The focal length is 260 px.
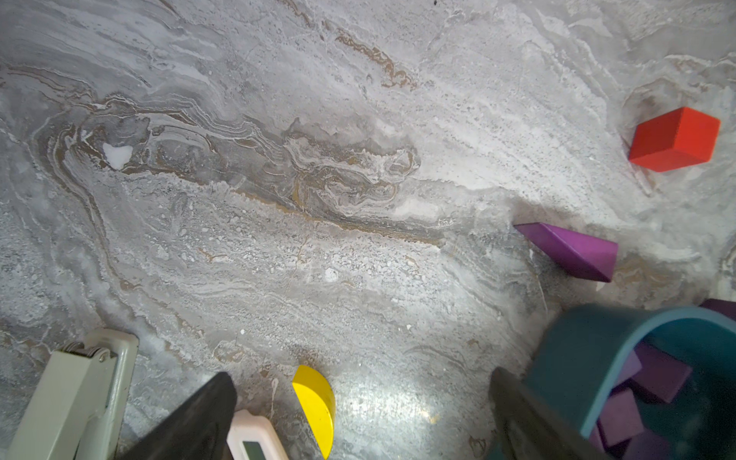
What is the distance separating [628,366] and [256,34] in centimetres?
34.2

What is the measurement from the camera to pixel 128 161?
190mm

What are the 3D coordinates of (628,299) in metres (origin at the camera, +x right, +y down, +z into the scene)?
(0.212, 0.048, 0.205)

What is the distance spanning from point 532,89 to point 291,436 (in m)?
0.309

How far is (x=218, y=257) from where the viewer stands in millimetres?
191

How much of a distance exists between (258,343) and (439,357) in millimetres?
136

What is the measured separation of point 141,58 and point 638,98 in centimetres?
38.8

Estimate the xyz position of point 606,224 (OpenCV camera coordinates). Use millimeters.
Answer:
(195, -8, 205)

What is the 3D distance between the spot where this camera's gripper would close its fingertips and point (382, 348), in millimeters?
105

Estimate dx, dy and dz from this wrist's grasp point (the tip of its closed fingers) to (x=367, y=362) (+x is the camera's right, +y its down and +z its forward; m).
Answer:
(0.004, 0.039, 0.098)

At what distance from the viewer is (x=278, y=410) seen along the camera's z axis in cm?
19.0

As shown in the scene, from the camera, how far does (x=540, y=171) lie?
20.3 cm

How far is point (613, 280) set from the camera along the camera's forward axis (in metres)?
0.204

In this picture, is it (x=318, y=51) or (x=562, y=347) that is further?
(x=318, y=51)

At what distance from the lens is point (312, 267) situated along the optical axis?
0.635ft

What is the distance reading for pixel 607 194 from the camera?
20.5 cm

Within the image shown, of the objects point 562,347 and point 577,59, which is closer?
point 562,347

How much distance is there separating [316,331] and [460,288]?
0.374 feet

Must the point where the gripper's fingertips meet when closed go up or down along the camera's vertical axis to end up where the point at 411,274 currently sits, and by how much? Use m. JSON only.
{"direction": "up", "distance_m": 0.022}

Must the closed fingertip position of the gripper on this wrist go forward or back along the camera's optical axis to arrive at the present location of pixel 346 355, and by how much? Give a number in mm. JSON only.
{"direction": "forward", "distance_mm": 98}

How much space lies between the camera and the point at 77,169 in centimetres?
18.8

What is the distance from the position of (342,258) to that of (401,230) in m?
0.049

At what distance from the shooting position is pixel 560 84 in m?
0.205

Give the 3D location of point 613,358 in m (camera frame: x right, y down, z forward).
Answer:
(0.134, 0.061, 0.136)

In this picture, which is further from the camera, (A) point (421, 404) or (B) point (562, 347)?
(A) point (421, 404)
